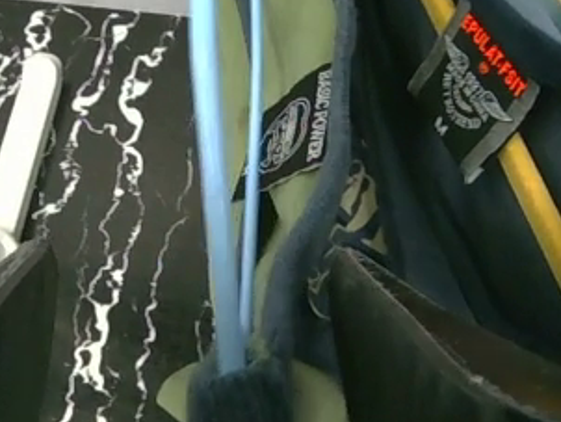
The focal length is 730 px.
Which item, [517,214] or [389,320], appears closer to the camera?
[389,320]

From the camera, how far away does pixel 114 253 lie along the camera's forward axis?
0.557 metres

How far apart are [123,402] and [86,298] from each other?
3.26 inches

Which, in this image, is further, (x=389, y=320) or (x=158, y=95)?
(x=158, y=95)

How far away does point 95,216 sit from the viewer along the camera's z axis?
1.862ft

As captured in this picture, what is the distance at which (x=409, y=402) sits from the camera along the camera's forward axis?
0.305 feet

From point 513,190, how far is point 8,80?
524mm

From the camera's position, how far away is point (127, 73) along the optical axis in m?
0.617

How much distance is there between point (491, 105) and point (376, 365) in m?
0.117

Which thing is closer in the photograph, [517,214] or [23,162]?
[517,214]

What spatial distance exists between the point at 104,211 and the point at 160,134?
79 millimetres

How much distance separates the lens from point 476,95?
8.17 inches

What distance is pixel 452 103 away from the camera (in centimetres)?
21.6

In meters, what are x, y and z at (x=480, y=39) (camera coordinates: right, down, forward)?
(0.053, -0.046, 0.202)

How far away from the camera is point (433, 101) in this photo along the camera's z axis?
0.222 metres

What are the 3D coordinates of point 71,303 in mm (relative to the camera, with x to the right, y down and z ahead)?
(-159, 71, 544)

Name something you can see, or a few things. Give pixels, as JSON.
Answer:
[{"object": "blue hanger", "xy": [210, 88]}]

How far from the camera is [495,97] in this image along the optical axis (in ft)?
0.662
